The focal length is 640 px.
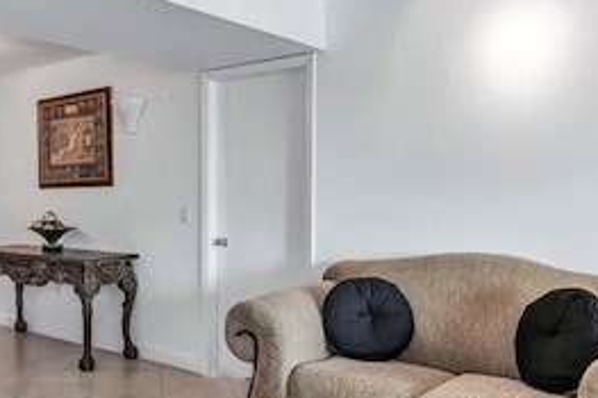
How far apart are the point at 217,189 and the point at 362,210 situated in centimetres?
108

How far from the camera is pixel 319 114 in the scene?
384 centimetres

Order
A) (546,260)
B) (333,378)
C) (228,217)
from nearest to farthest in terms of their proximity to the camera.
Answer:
(333,378) → (546,260) → (228,217)

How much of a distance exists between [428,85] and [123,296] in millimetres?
2582

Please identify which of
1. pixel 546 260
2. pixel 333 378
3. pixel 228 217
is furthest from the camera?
pixel 228 217

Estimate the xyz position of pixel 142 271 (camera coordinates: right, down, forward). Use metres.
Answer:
(-1.17, 0.54, 4.60)

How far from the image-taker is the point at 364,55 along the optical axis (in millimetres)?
3697

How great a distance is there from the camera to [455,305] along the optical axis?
3.14m

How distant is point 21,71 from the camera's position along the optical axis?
210 inches

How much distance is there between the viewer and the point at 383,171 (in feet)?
12.0

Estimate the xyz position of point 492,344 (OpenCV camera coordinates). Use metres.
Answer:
(0.80, 0.63, 2.99)

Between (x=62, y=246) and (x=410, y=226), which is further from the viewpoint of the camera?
(x=62, y=246)

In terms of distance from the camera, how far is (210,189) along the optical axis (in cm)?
426

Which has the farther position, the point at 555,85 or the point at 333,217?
the point at 333,217

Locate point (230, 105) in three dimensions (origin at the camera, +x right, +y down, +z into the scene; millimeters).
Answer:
(-476, -619, 4284)

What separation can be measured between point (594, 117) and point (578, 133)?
0.09 meters

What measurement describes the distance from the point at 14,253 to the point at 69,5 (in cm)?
264

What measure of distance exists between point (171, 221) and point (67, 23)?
6.05ft

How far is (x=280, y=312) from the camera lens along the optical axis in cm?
288

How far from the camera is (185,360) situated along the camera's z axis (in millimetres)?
4367

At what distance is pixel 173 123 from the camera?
4441 mm

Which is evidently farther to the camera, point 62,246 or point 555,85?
point 62,246

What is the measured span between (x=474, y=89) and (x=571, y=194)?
0.66 meters
